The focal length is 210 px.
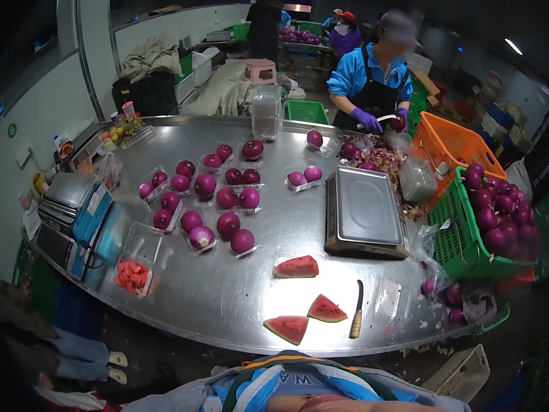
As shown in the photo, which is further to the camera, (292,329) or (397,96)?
(397,96)

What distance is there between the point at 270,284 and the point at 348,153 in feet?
2.383

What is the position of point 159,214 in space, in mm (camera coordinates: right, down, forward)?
(-443, 35, 726)

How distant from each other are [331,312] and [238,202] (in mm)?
510

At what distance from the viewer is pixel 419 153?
0.943m

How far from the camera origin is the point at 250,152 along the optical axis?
3.112 ft

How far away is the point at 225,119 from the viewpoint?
45.36 inches

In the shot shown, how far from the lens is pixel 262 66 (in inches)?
67.59

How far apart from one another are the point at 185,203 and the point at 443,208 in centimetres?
111.1

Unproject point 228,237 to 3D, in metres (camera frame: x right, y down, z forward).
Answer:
(-0.160, 0.111, 0.723)

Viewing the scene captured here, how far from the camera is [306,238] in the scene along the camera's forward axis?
75.9 cm

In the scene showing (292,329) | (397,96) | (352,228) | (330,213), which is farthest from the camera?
(397,96)

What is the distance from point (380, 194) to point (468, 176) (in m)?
0.389

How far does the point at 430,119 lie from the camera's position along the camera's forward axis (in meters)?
0.899

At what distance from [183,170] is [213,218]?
0.286 meters

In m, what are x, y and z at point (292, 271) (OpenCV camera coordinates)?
(0.053, 0.204, 0.636)

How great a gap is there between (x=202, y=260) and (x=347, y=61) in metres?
1.127

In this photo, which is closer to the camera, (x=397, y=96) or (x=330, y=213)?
(x=330, y=213)

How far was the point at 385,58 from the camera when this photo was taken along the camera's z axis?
2.483 feet

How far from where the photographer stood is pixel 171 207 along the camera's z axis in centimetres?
74.4

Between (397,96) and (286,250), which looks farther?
(397,96)

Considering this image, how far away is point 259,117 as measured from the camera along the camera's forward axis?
96.3cm

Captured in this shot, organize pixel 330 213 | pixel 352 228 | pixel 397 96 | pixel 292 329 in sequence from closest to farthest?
pixel 292 329 < pixel 352 228 < pixel 330 213 < pixel 397 96
